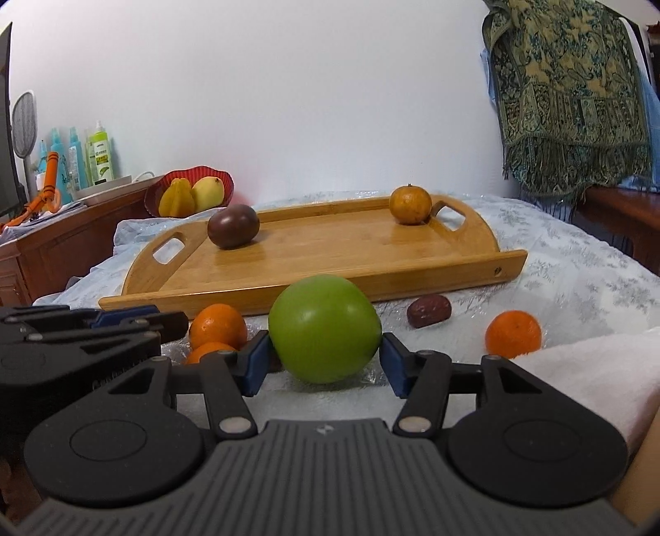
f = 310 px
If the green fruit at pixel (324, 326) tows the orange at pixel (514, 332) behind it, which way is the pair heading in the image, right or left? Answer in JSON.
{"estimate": "left"}
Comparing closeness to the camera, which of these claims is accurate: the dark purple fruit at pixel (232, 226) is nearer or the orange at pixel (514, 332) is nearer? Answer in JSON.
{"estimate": "the orange is nearer"}
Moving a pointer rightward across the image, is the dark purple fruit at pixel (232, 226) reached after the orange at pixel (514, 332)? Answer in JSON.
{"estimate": "no"}
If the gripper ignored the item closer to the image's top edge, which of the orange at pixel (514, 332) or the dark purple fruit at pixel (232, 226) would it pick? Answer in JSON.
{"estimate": "the orange"}
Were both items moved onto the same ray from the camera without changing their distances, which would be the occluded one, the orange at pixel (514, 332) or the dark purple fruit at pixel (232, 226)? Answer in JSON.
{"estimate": "the dark purple fruit"}
